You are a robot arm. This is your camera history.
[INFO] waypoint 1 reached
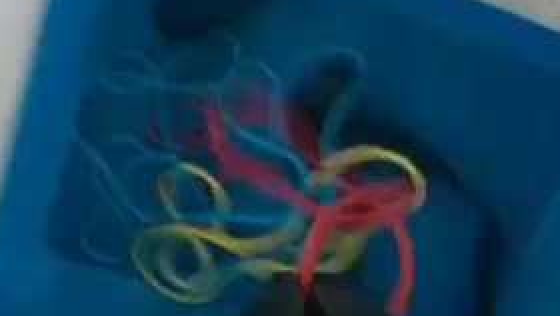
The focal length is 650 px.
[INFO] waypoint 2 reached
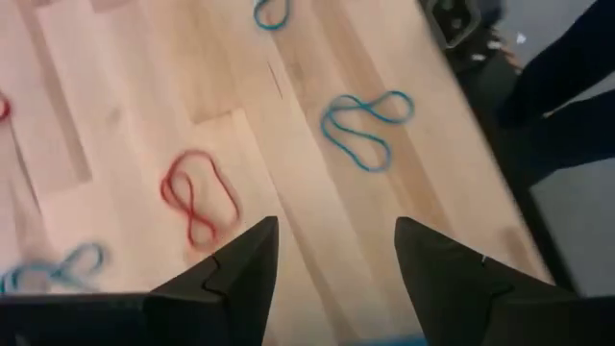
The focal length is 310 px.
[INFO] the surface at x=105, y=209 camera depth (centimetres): 24.3
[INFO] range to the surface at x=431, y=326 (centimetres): 8.3
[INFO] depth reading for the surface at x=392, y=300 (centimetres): 25.1
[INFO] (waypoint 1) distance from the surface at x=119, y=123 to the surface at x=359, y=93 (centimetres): 11.0
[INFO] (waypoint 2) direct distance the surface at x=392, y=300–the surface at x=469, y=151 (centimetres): 14.4
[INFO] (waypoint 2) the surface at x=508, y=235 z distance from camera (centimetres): 26.5
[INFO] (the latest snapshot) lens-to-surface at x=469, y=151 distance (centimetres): 27.2
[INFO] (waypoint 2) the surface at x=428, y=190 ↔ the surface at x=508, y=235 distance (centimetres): 7.9
